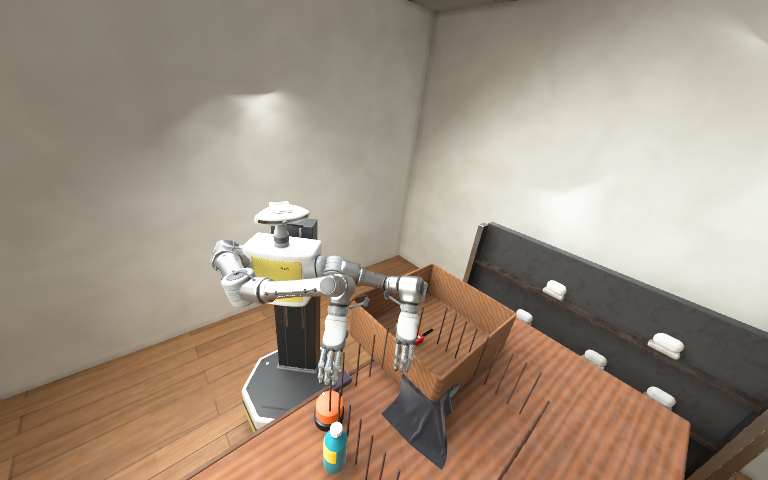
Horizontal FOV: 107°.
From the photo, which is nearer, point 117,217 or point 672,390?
point 672,390

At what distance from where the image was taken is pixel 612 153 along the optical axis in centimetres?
187.0

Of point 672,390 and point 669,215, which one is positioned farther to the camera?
point 669,215

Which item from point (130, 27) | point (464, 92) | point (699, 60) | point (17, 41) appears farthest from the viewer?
point (464, 92)

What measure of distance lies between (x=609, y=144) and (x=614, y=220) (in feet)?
1.671

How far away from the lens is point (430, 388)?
0.992 meters

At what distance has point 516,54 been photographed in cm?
215.8

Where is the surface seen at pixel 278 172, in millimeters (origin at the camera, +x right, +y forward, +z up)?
(-824, 2220, 528)

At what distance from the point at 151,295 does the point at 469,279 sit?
227.0cm

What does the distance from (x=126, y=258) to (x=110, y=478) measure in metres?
1.169

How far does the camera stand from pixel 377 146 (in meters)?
2.761

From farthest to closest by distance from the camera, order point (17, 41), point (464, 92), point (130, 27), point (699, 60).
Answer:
1. point (464, 92)
2. point (699, 60)
3. point (130, 27)
4. point (17, 41)

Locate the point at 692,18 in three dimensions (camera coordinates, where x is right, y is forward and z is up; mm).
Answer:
(1629, 1500, 1170)

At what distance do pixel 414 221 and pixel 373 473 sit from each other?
269.4 centimetres

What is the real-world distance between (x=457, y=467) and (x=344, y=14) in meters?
2.689

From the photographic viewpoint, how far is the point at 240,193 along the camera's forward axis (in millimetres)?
2096

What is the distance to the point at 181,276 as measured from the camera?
205.9 cm

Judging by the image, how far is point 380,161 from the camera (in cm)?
286.4

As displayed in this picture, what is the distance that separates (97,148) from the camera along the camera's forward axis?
4.980 ft

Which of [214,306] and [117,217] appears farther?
[214,306]

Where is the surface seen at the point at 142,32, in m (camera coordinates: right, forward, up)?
(-1.238, 1.456, 1.064)

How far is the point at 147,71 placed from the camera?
1524 mm

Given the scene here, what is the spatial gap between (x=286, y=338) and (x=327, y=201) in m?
1.352
